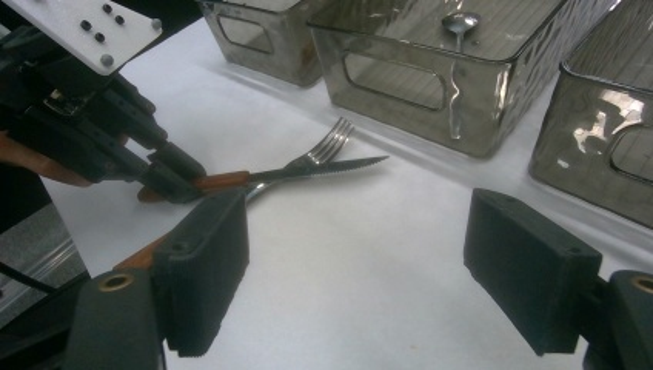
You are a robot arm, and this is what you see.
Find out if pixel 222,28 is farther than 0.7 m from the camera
No.
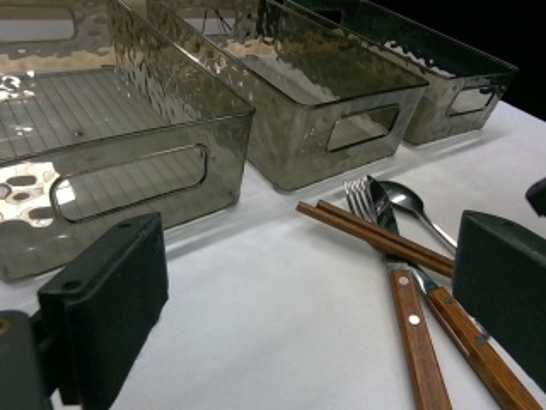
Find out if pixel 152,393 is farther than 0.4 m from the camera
No.
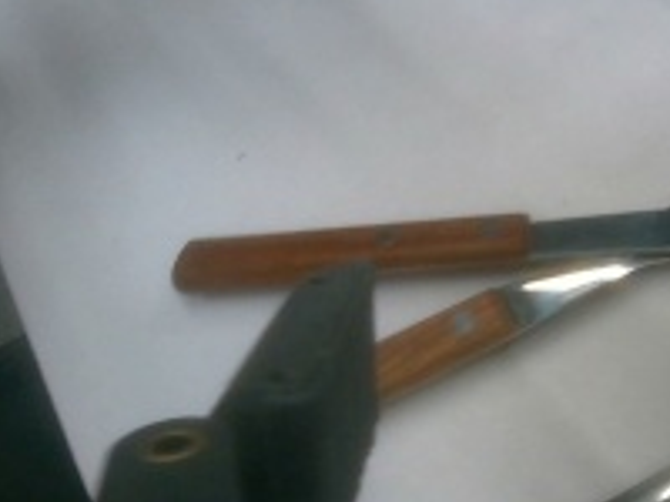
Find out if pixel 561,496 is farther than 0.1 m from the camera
Yes.
